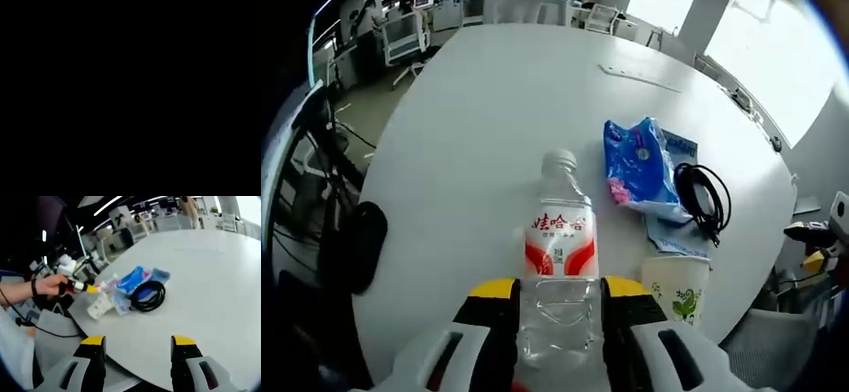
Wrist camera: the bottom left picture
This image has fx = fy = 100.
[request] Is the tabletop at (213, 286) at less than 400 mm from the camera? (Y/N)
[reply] Y.
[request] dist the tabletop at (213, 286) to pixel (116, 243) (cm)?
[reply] 426.1
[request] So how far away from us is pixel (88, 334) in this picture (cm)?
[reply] 29.4
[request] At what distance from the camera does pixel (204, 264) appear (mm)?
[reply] 290
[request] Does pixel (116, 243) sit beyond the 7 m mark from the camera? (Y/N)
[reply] N.
